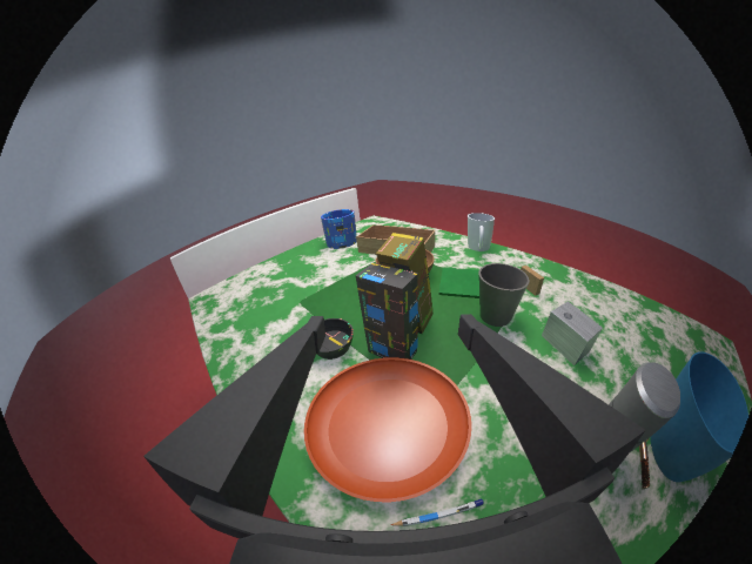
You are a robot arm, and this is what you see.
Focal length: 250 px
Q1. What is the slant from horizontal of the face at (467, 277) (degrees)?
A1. 0

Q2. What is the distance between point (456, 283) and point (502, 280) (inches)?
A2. 4.2

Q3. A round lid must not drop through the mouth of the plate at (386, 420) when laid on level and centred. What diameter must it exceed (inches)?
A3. 7.0

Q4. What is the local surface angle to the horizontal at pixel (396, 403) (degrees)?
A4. 0

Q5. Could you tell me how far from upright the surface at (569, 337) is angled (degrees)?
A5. 0

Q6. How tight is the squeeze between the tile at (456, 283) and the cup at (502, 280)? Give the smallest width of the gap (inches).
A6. 0.7

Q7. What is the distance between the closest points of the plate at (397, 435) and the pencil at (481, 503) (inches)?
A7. 0.9

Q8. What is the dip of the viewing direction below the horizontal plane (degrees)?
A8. 31

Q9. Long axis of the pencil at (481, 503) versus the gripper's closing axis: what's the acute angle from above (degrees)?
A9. 7

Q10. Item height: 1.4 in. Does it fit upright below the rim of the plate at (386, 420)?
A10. No.

